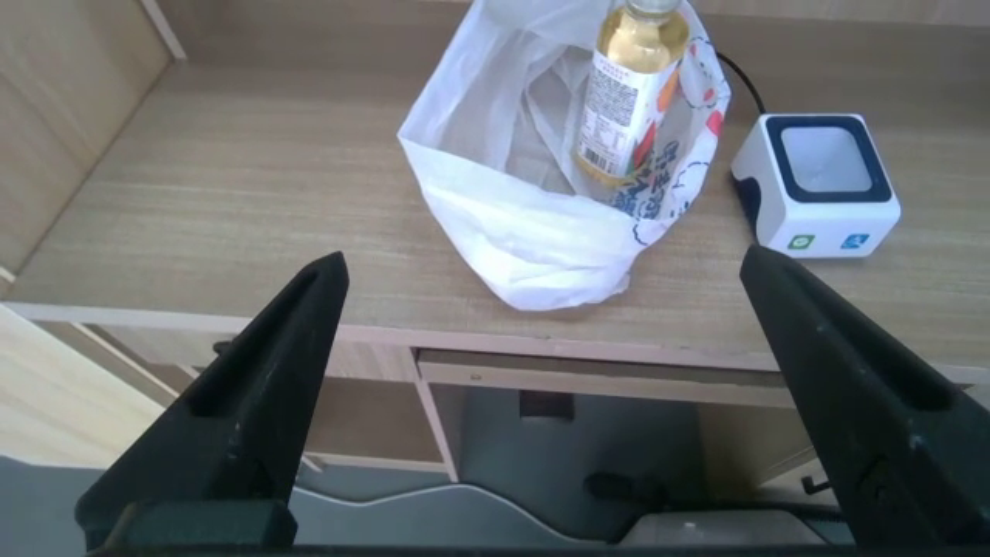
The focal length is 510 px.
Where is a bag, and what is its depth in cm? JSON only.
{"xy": [551, 232], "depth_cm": 36.3}
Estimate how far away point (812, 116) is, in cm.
43.6
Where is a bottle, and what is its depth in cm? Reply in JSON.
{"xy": [644, 37], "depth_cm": 36.5}
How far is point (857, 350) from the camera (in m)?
0.094
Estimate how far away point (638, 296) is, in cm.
41.5
